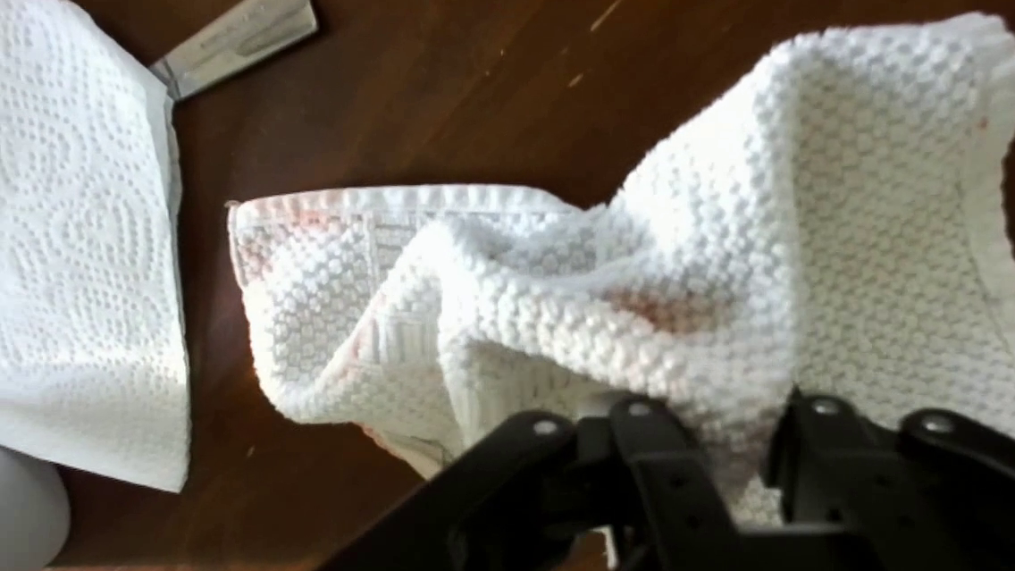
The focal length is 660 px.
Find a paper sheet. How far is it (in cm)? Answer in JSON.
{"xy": [81, 249], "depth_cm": 22.1}
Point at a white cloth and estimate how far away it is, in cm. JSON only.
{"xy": [697, 280], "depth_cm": 14.1}
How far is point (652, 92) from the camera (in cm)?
18.8
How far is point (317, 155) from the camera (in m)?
0.211
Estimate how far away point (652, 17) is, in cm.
18.3
